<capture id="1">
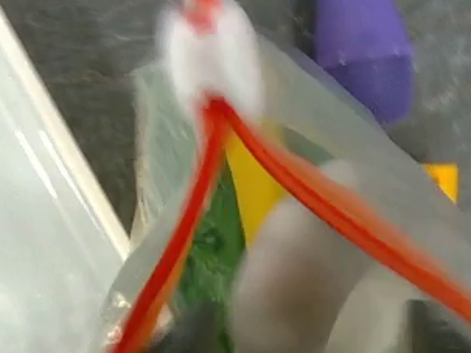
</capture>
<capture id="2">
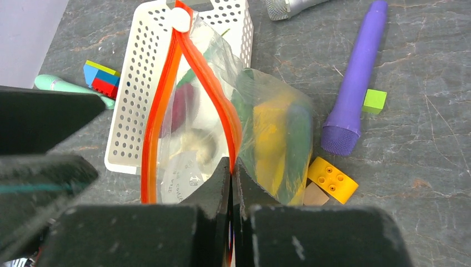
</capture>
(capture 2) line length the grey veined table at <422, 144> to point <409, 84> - 0.09 m
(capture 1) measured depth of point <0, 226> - 0.32 m
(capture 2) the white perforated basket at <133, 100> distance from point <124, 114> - 0.03 m
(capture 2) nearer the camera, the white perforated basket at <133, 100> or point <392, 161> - point <392, 161>
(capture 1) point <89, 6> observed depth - 0.33 m
